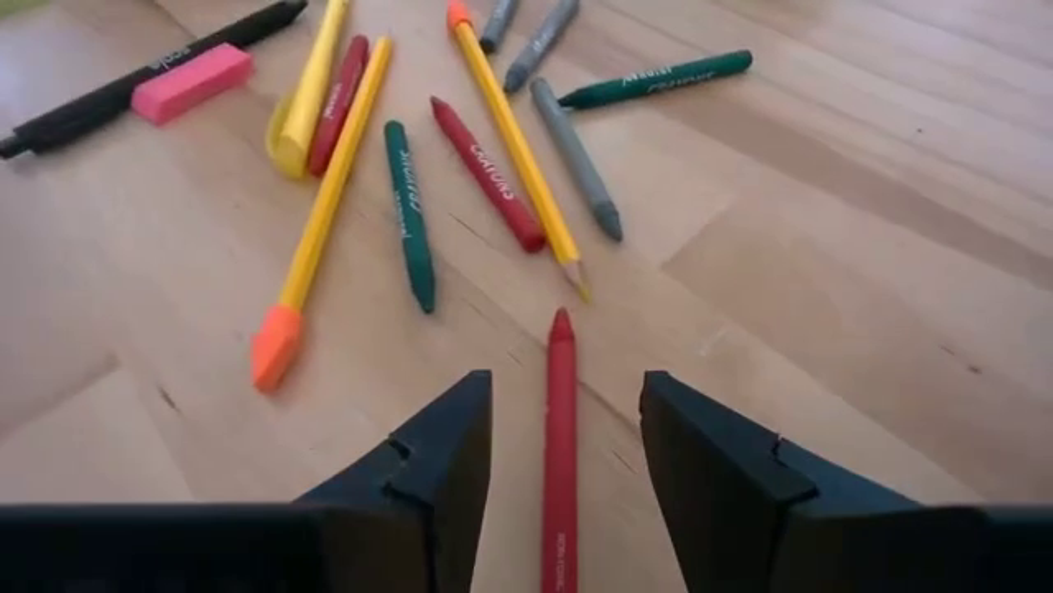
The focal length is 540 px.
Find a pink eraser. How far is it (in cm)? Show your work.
Position in the image: (193, 83)
Endpoints: (135, 112), (251, 54)
Size in the image = sqrt((251 - 135)^2 + (112 - 54)^2) = 130 px
Actual size: about 5.3 cm
Distance = focal length * actual size / size in the image = 540 * 5.3 / 130 = 22.0 cm
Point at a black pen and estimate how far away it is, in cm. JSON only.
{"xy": [148, 74], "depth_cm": 22.5}
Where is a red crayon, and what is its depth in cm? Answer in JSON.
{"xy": [560, 437], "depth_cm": 13.6}
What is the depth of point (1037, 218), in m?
0.18
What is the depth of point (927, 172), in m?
0.19
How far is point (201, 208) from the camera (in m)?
0.19
